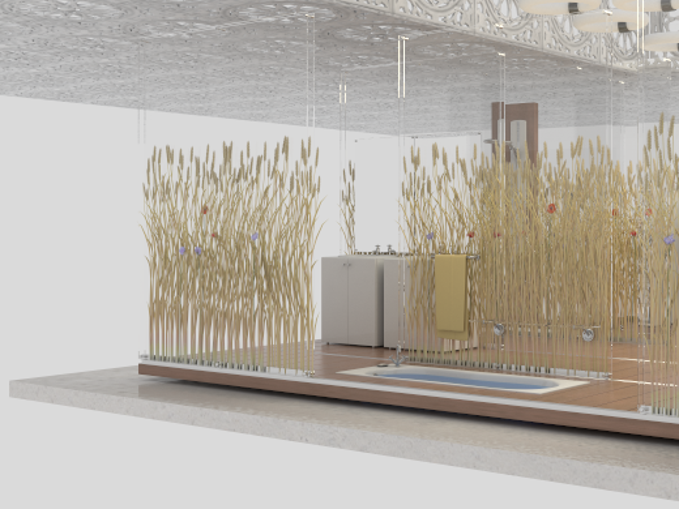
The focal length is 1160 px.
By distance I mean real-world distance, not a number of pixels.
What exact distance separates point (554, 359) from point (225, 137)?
2.94 metres

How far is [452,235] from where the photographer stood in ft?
29.3

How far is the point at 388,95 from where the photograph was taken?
10849 millimetres

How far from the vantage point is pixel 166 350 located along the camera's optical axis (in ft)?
30.1

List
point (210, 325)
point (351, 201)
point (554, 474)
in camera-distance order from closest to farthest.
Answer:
1. point (554, 474)
2. point (210, 325)
3. point (351, 201)

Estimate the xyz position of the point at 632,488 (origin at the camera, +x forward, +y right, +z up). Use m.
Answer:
(5.98, 1.50, -1.20)

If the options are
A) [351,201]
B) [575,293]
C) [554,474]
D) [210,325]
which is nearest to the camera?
[554,474]

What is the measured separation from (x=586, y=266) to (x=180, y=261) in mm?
3105

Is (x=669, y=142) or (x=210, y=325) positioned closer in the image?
(x=669, y=142)

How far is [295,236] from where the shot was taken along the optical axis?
8.29 m

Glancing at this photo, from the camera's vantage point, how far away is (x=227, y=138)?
8.71 meters

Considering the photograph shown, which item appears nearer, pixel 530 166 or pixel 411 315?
pixel 530 166

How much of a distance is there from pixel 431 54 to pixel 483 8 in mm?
1694

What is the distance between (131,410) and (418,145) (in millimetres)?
3004

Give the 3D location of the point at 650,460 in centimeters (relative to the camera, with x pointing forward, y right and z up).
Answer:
(619, 165, -109)

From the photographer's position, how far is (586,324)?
8.24m

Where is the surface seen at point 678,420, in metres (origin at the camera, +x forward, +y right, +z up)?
(6.54, 1.90, -0.93)

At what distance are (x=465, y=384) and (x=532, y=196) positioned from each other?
146 cm

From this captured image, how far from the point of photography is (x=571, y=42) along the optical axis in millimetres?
8269

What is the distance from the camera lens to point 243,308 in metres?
8.63

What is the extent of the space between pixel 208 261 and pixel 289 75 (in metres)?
1.59

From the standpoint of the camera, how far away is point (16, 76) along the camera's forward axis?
13191 mm

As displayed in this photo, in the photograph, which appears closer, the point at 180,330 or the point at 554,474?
the point at 554,474
